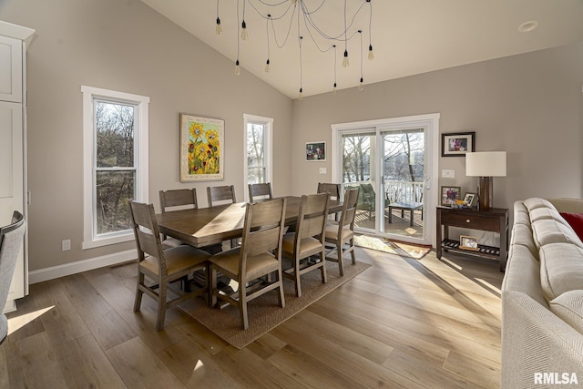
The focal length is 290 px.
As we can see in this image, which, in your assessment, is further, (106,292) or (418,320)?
(106,292)

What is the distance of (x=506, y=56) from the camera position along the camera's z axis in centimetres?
359

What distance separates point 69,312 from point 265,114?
406cm

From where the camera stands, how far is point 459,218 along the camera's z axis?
11.8 feet

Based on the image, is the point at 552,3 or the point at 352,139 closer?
the point at 552,3

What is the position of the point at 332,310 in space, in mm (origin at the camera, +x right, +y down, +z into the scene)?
(357, 997, 2469)

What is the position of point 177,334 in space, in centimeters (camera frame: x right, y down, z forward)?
(-84, 103, 211)

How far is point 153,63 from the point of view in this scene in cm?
383

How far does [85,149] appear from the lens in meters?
3.33

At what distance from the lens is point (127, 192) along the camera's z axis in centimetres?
378

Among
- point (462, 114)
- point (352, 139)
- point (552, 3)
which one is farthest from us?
point (352, 139)

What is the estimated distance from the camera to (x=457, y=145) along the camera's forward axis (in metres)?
3.99

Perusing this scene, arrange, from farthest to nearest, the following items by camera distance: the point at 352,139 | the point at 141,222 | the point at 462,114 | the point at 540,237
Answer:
the point at 352,139 > the point at 462,114 > the point at 141,222 > the point at 540,237

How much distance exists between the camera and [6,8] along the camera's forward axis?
2.80 m

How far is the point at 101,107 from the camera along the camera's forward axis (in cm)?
351

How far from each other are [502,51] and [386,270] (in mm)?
3025

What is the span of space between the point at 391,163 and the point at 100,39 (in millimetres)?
4316

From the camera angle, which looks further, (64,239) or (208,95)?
(208,95)

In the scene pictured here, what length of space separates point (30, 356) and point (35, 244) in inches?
65.7

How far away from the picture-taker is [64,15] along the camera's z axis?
3.13 meters

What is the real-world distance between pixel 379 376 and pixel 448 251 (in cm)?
285

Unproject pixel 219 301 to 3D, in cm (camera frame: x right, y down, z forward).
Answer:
(-65, 96, 259)

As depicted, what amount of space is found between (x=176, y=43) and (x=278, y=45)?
144 centimetres
